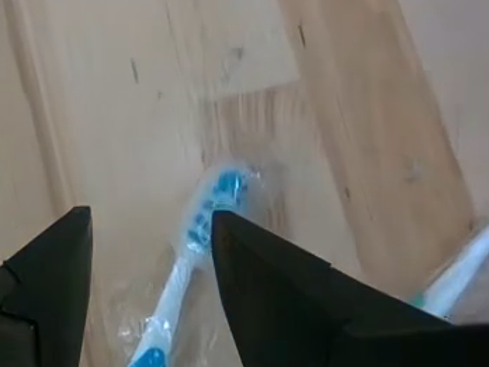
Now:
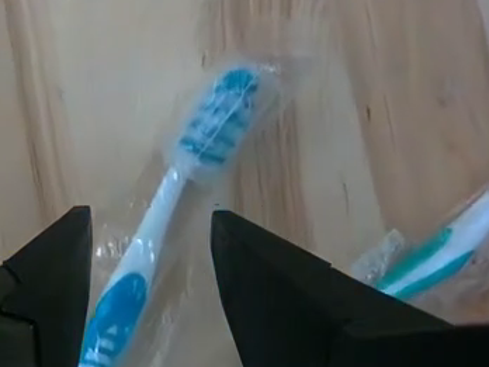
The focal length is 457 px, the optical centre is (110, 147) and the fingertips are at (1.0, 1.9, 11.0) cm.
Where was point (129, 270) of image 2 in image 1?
[150, 346]
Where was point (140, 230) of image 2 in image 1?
[157, 312]
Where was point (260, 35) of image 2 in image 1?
[250, 133]
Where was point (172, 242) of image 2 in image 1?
[185, 320]
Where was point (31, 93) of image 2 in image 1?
[59, 195]
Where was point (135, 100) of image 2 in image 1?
[147, 198]
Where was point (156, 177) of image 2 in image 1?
[168, 266]
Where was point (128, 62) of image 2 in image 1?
[139, 164]
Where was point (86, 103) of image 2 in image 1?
[106, 202]
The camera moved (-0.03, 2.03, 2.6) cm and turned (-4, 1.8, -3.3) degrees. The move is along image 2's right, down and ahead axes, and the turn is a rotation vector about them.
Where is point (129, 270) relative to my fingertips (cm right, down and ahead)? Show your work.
Same point in image 1: (150, 346)
Lens distortion: small
Without the rotation = (150, 346) rotated by (4, -1.8, 3.3) degrees = (124, 310)
Parallax in y = 310 − 270 = 40 px
Pixels from centre = 310 − 147 = 163 px
Depth = (focal length × move down − pixels from centre × move ahead) ÷ parallax = (457 × 2.03 − 163 × 2.6) ÷ 40 = (927.71 − 423.8) ÷ 40 = 503.91 ÷ 40 = 12.6 cm
Right of the camera = (x − centre x) × depth ÷ focal length = (129 − 110) × 12.6 ÷ 457 = 0.5 cm
Down from the camera = (y − centre y) × depth ÷ focal length = (270 − 147) × 12.6 ÷ 457 = 3.4 cm
Offset = (right, down, depth) − fingertips = (0.5, 3.4, 12.6) − (1.0, 1.9, 11.0) = (-0.5, 1.5, 1.6) cm
If I closed now, would that point be between the fingertips? no
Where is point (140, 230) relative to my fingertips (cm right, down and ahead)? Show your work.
Same point in image 1: (157, 312)
Lens distortion: small
Without the rotation = (157, 312) rotated by (4, -1.8, 3.3) degrees = (133, 278)
Parallax in y = 278 − 230 = 48 px
Pixels from centre = 278 − 147 = 131 px
Depth = (focal length × move down − pixels from centre × move ahead) ÷ parallax = (457 × 2.03 − 131 × 2.6) ÷ 48 = (927.71 − 340.6) ÷ 48 = 587.11 ÷ 48 = 12.2 cm
Right of the camera = (x − centre x) × depth ÷ focal length = (140 − 110) × 12.2 ÷ 457 = 0.8 cm
Down from the camera = (y − centre y) × depth ÷ focal length = (230 − 147) × 12.2 ÷ 457 = 2.2 cm
Offset = (right, down, depth) − fingertips = (0.8, 2.2, 12.2) − (1.0, 1.9, 11.0) = (-0.2, 0.3, 1.2) cm
If I closed now, would that point be between the fingertips? maybe
